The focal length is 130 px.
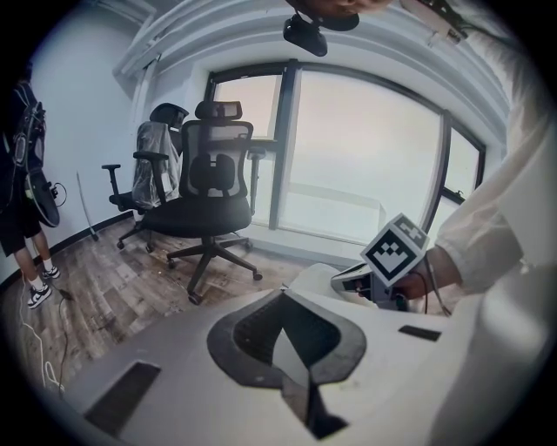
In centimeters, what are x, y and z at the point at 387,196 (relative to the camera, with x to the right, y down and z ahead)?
(109.2, -26.3, 109.3)

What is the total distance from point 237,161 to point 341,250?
115.5cm

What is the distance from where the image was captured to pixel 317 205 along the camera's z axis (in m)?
1.30

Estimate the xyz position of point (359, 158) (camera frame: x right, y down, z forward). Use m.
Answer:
(0.753, -0.605, 1.047)

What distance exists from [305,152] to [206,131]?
86.0cm

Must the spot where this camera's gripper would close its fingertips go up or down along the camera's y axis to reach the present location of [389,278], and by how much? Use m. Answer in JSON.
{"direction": "down", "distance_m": 0.022}

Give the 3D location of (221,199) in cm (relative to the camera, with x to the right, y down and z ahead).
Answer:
(-41.4, -16.7, 88.3)

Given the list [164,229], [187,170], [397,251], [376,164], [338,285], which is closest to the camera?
[397,251]

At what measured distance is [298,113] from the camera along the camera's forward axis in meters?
1.03

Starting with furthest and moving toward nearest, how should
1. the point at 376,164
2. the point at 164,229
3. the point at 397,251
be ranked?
the point at 376,164
the point at 164,229
the point at 397,251

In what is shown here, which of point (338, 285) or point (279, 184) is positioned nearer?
point (338, 285)

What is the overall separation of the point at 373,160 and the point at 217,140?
1.36m

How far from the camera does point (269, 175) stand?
128.7 centimetres

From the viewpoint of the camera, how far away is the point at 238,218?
58.2 cm

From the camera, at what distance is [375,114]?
0.86 m

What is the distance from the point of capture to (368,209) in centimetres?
118.4

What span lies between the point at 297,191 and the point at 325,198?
29.6 centimetres

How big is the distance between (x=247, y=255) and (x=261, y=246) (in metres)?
0.16

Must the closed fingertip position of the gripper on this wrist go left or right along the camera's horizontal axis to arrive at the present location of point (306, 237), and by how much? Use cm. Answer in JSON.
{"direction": "right", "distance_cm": 26.7}

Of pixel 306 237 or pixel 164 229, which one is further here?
pixel 306 237

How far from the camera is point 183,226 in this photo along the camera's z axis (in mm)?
473

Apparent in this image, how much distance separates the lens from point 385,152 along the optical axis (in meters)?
0.96

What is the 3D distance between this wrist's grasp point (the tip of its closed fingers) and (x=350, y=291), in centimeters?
20.0

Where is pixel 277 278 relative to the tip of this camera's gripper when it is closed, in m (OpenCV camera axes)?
(-0.024, 0.331, 0.750)

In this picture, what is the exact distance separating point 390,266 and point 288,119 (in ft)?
4.29

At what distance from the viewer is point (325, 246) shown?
1176mm
